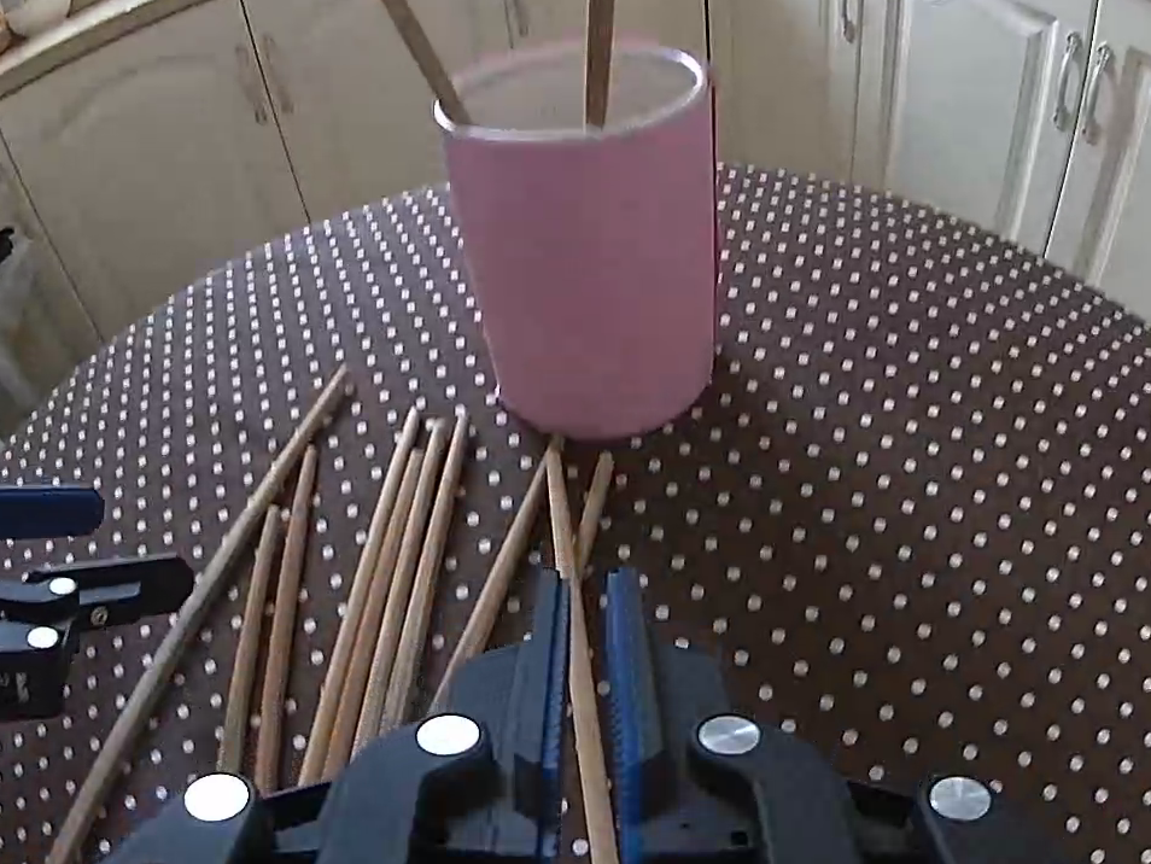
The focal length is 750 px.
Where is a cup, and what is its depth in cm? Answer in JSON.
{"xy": [595, 276], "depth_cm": 20.8}
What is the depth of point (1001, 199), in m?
0.98
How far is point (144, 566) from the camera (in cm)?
18.1
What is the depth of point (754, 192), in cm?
35.8
